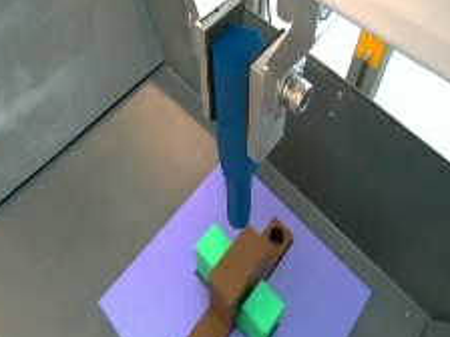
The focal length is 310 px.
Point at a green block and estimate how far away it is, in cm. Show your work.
Location: (260, 313)
Edges: (245, 336), (274, 293)
Apparent span = √((274 − 245)² + (336 − 293)²) = 52 px
True span ≈ 5.5 cm
Depth = focal length × true span / apparent span = 310 × 5.5 / 52 = 32.8 cm
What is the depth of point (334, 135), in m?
0.419
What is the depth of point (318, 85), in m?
0.410
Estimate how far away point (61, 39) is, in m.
0.512
